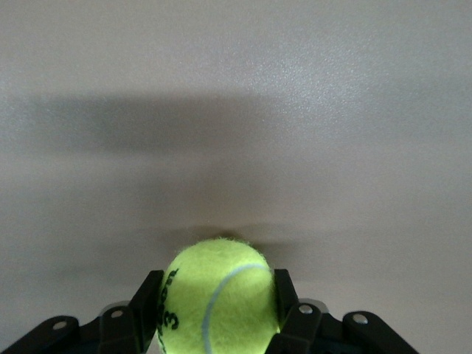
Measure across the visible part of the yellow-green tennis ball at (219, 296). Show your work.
Actual span ~ 5.3 cm
Opposite edges: (160, 296), (274, 296)
Span in the image = 274 - 160 = 114 px
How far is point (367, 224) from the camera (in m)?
0.172
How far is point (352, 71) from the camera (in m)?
0.150
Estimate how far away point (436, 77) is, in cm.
15.2
